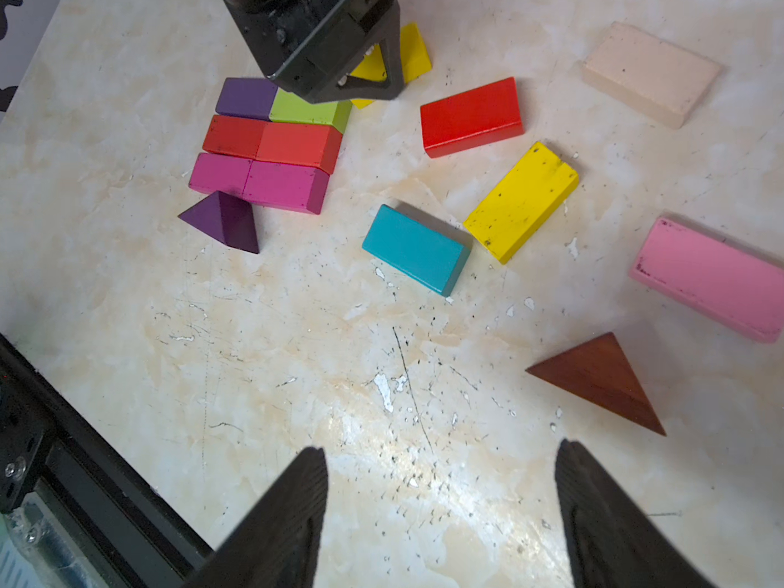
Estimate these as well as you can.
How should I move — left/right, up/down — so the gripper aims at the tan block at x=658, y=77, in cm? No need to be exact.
11 cm to the right, 8 cm up
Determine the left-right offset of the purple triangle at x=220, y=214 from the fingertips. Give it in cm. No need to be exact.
15 cm to the left
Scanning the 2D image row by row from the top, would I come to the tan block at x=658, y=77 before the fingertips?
yep
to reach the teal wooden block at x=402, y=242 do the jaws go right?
nope
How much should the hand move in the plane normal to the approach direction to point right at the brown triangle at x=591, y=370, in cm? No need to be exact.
7 cm to the right, 3 cm down
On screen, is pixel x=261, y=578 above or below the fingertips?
below
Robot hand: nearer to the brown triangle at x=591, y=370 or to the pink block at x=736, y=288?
the brown triangle
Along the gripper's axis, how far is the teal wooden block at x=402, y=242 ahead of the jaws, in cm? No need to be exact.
14 cm
